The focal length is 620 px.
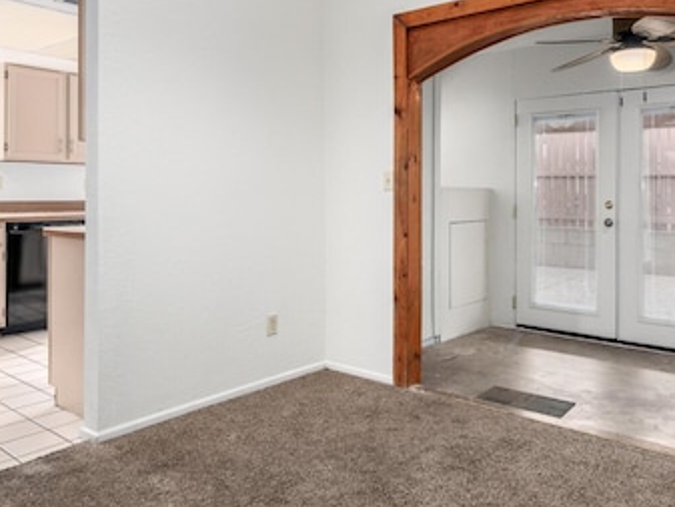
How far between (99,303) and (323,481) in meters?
1.27

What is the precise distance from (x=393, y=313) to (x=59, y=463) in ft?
5.79

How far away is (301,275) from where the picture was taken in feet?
12.5

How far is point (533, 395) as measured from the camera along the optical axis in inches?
140

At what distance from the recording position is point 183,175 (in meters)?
3.16

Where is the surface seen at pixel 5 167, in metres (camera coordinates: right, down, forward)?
(-3.01, -0.81, 5.90)

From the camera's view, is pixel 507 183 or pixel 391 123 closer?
pixel 391 123

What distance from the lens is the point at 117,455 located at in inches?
110

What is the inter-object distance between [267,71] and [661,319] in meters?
3.36

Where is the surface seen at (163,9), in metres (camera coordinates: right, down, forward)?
(-0.84, -1.20, 2.99)

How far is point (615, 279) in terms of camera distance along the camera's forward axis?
4682 millimetres

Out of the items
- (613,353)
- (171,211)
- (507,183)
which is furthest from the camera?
(507,183)

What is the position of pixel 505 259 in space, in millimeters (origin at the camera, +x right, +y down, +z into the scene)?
(1466, 42, 5282)

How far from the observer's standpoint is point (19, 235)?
526 cm

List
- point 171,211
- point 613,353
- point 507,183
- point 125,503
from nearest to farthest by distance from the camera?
point 125,503
point 171,211
point 613,353
point 507,183

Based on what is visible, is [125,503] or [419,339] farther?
[419,339]

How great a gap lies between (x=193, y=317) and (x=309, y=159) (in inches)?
46.2

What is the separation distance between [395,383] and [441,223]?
152 cm

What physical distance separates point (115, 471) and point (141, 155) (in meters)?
1.37

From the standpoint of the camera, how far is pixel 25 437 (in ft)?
10.2

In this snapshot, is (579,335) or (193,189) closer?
(193,189)

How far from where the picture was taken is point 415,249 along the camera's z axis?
3.57 m

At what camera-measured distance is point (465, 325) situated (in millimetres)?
5072
